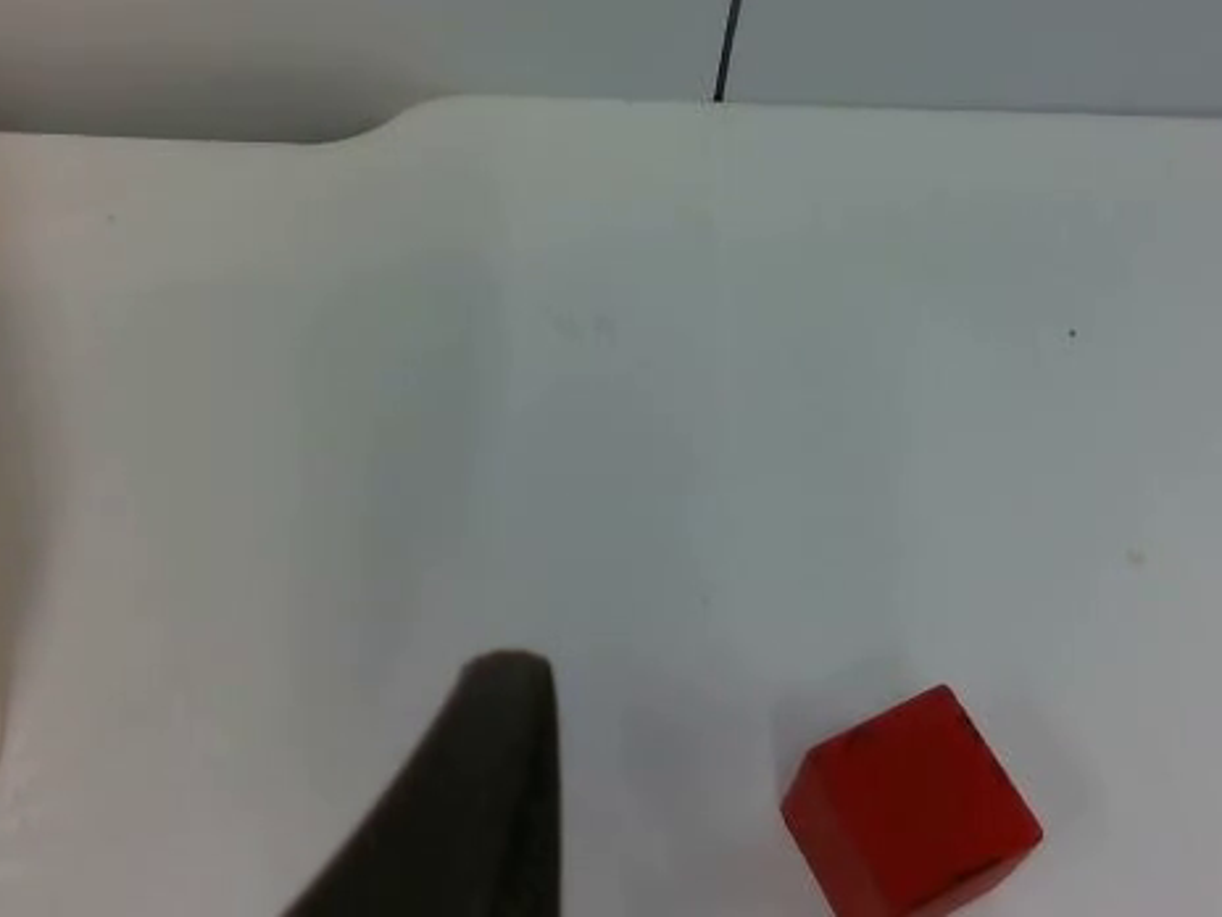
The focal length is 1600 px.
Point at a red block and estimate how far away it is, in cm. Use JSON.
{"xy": [909, 807], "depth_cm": 45.0}
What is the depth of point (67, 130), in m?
0.675
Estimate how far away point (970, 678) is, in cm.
53.1
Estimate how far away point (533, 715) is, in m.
0.103
